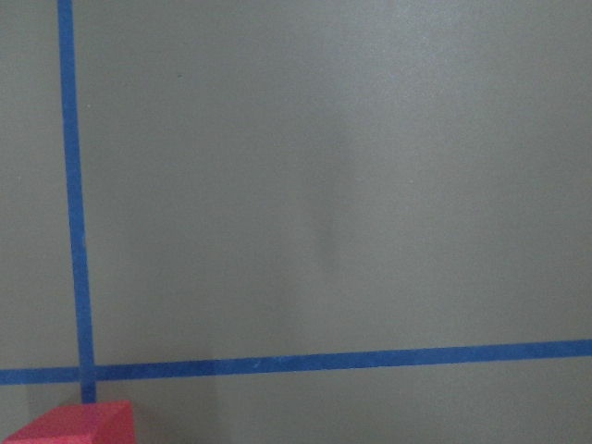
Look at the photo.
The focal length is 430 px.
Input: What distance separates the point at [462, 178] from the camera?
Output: 26.3 centimeters
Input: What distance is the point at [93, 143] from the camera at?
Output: 27.7 centimeters
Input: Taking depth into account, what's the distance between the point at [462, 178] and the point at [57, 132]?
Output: 26.0 centimeters
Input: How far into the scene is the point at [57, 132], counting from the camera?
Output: 27.8 centimeters
